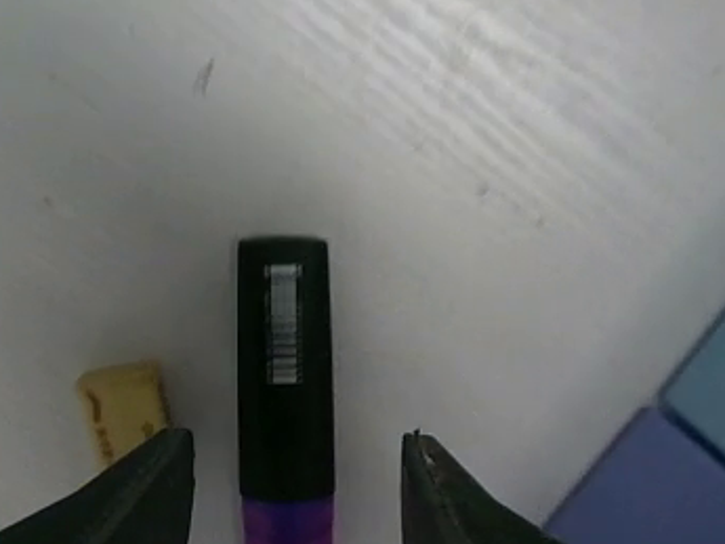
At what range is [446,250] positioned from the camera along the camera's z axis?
0.235m

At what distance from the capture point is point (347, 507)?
0.817 ft

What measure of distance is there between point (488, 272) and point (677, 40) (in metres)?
0.078

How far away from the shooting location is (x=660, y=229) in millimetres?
239

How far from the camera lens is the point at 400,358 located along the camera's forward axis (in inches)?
9.47

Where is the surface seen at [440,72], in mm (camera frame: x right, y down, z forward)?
(20, -52, 225)

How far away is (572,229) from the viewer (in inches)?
9.33

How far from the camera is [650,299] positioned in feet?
0.798

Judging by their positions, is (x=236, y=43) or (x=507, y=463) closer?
(x=236, y=43)

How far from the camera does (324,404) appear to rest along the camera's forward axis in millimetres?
230

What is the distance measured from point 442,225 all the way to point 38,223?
0.111 meters

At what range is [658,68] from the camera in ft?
0.755

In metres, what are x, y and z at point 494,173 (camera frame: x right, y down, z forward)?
(0.036, -0.027, 0.232)

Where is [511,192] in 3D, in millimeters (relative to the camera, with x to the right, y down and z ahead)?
(41, -22, 233)

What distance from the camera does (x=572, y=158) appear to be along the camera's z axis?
233mm

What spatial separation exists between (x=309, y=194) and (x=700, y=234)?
0.366ft

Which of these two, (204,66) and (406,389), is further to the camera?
(406,389)

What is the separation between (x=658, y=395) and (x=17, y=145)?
0.645ft

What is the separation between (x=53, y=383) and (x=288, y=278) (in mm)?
77

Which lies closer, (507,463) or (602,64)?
(602,64)
